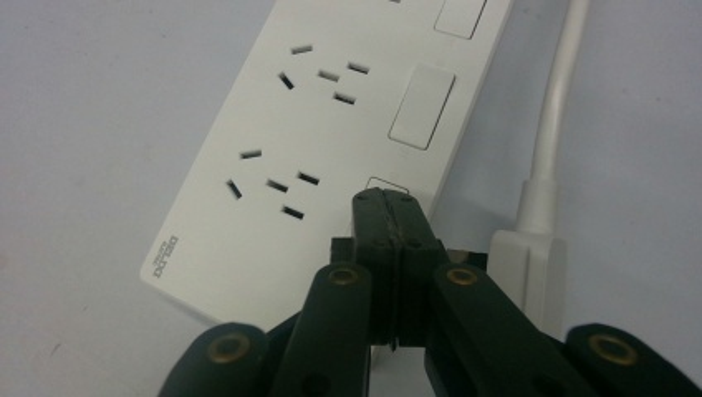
Estimate how far from the lens the white power strip seen at (331,124) is.
12.7 centimetres
How far is it from the spot at (446,262) over to the white power strip seen at (331,124)?
6.9 centimetres
I wonder if the spot at (442,311) is further away from the camera than the spot at (644,143).
no
Give me the depth of the spot at (24,134).
17.7 centimetres
I'm trying to figure out if the spot at (446,262) or the spot at (118,288) is closer to the camera. Which?
the spot at (446,262)
